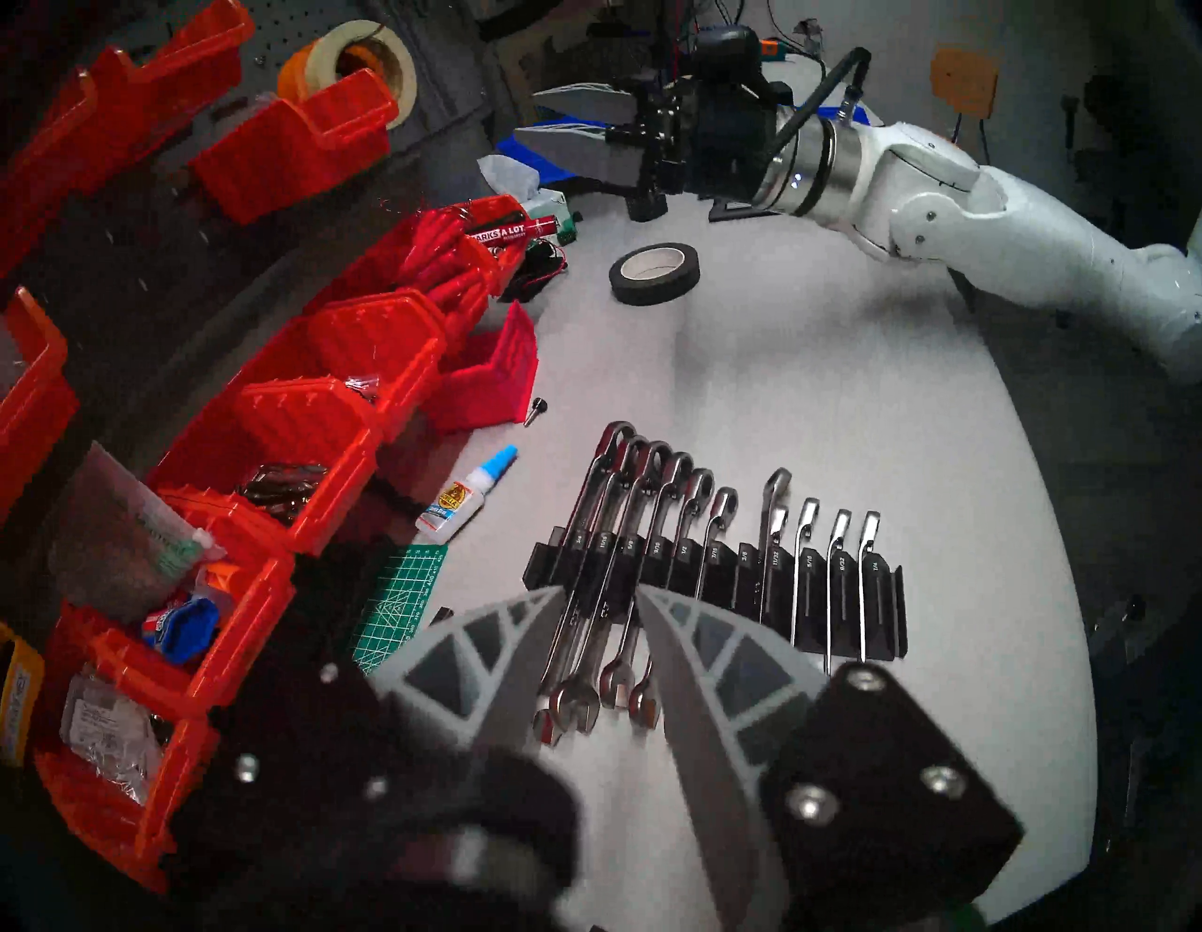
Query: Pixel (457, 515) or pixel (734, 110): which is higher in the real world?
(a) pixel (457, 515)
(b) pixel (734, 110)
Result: (b) pixel (734, 110)
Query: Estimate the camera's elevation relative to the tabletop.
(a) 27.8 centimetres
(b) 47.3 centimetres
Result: (a) 27.8 centimetres
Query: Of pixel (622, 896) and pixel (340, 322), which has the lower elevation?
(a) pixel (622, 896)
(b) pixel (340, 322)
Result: (a) pixel (622, 896)
